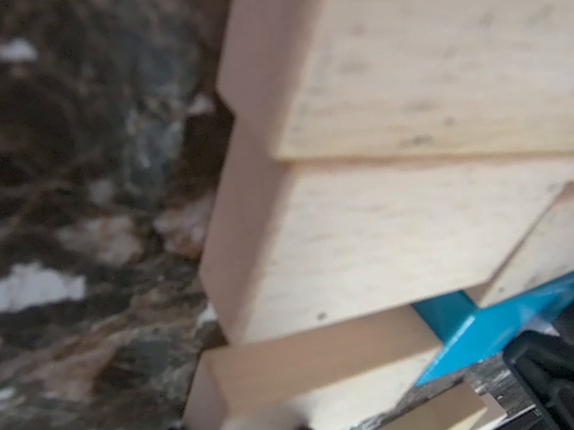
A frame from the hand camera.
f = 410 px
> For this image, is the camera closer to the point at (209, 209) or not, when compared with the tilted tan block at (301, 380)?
Yes
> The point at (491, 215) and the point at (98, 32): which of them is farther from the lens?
The point at (491, 215)
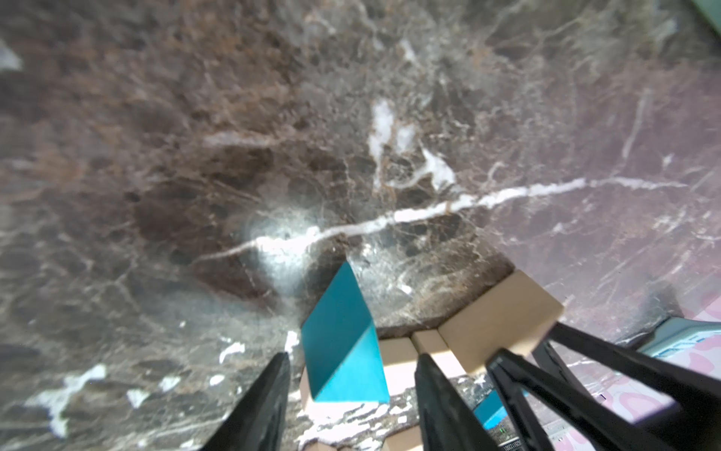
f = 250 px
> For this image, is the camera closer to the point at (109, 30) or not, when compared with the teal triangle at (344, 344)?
Yes
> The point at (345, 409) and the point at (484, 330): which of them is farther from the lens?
The point at (345, 409)
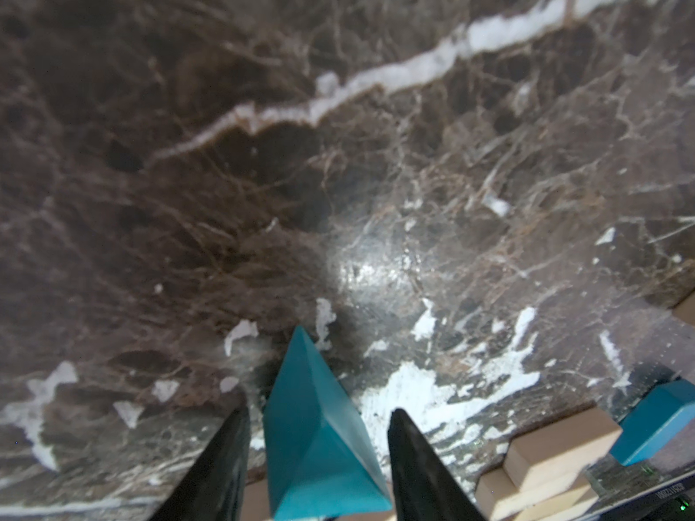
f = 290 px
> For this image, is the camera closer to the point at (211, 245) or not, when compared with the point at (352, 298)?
Yes
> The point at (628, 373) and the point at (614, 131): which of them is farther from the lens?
The point at (628, 373)
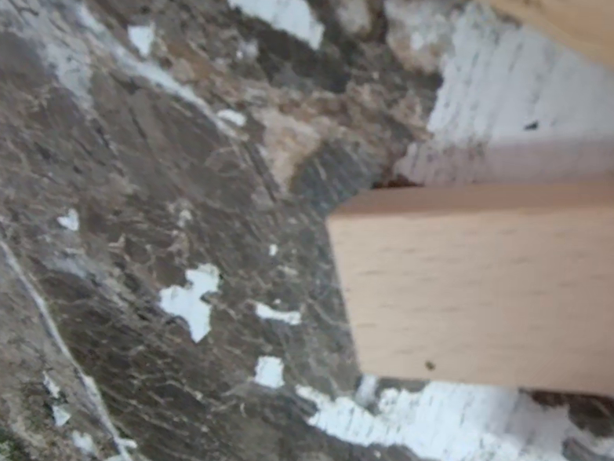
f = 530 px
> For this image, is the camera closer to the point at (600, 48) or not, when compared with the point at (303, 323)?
Yes
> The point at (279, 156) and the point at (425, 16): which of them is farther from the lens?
The point at (279, 156)
